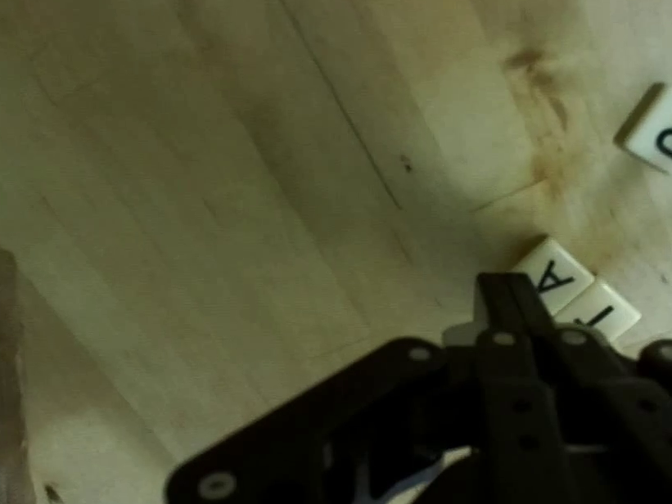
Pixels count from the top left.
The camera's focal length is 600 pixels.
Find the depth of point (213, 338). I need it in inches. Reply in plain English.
I'd estimate 8.1 inches.
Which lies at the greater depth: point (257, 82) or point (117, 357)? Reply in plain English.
I think point (117, 357).
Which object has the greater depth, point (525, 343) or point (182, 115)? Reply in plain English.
Point (182, 115) is more distant.
